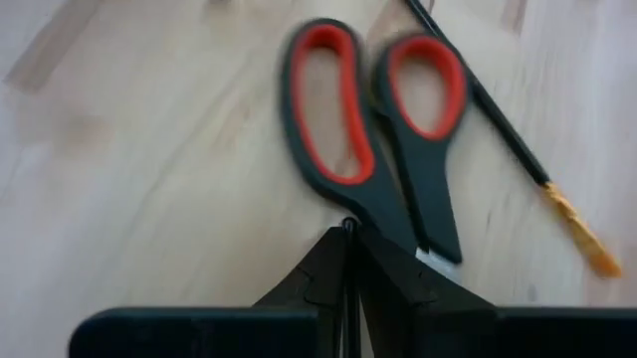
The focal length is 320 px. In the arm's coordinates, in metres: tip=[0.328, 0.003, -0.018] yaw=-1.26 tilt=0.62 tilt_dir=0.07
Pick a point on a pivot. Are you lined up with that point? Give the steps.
Pivot: pixel (350, 228)
Where the gripper would land, going straight down: (351, 238)
Offset right in the image ~ -0.001 m
Offset up in the image ~ 0.003 m
Image right, in the arm's axes = (cos(yaw), sin(yaw)) = (cos(-1.26), sin(-1.26)) = (0.306, -0.952)
Image up, in the arm's axes = (-sin(yaw), cos(yaw)) = (0.952, 0.306)
Move = offset right * image right + offset up * image up = -0.001 * (0.306, -0.952) + 0.003 * (0.952, 0.306) = (0.003, 0.002) m
Goal = tip + move = (0.328, 0.003) + (0.003, 0.002) = (0.331, 0.005) m
Length of the move = sqrt(0.003**2 + 0.002**2) = 0.004 m
Lined up (within 0.02 m)? 0.004 < 0.02, so yes
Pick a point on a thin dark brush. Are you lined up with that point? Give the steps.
Thin dark brush: pixel (498, 118)
Where the gripper would land, going straight down: (351, 238)
Offset right in the image ~ 0.060 m
Offset up in the image ~ 0.047 m
Image right, in the arm's axes = (cos(yaw), sin(yaw)) = (cos(-1.26), sin(-1.26)) = (0.306, -0.952)
Image up, in the arm's axes = (-sin(yaw), cos(yaw)) = (0.952, 0.306)
Move = offset right * image right + offset up * image up = 0.060 * (0.306, -0.952) + 0.047 * (0.952, 0.306) = (0.063, -0.043) m
Goal = tip + move = (0.328, 0.003) + (0.063, -0.043) = (0.391, -0.040) m
Length of the move = sqrt(0.063**2 + (-0.043)**2) = 0.076 m
Lined up (within 0.02 m)? 0.076 >= 0.02, so no
